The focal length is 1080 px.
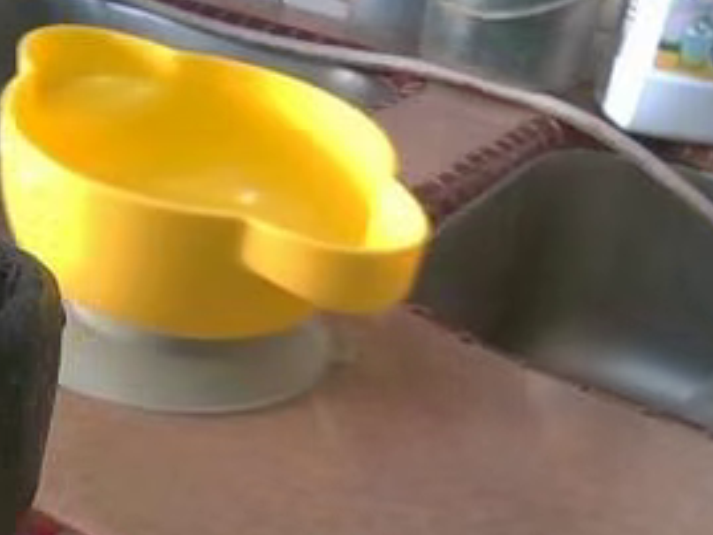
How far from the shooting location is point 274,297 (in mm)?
262

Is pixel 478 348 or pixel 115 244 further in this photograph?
pixel 478 348

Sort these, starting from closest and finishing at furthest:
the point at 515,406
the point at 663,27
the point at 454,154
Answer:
the point at 515,406, the point at 454,154, the point at 663,27

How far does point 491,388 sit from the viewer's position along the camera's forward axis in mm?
320

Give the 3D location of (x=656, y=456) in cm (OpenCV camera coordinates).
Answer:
(8.2, 5.2, 29.8)

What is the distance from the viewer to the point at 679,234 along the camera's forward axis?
0.61 metres

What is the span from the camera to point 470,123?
57.2cm

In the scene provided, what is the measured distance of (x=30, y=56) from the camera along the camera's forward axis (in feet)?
1.00

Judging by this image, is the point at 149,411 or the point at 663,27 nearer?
the point at 149,411

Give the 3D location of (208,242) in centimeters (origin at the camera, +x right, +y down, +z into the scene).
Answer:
(-3.4, -0.6, 24.6)

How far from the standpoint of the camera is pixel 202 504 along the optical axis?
0.25m

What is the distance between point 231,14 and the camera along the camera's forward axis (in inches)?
28.88

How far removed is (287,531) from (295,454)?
0.03 m

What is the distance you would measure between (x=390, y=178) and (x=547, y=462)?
0.09m

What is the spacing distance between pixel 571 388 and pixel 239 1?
518 mm

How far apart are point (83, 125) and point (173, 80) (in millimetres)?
33

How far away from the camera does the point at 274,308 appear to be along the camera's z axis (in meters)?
0.26

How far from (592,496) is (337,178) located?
4.51 inches

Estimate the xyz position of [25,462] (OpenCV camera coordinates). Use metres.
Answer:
(-0.028, 0.016, 0.090)

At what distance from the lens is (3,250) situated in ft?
0.31

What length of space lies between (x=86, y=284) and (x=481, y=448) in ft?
0.37

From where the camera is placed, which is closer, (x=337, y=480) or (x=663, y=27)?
(x=337, y=480)

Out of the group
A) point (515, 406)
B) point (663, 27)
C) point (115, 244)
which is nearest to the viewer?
point (115, 244)
